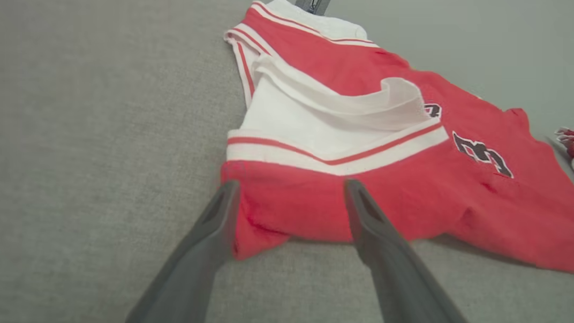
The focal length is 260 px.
The extra depth of the spot at pixel (x=569, y=55) over the spot at pixel (x=342, y=246) is 0.48 meters.
By my estimate, the spot at pixel (x=27, y=117) is 0.12 meters from the camera.
The spot at pixel (x=569, y=55) and the spot at pixel (x=27, y=117) sit about 1.03 meters from each other.
The spot at pixel (x=122, y=223) lies at a distance from the spot at pixel (x=364, y=84) of about 0.21 meters.
The spot at pixel (x=255, y=316) appears at a camera distance of 0.11 meters.
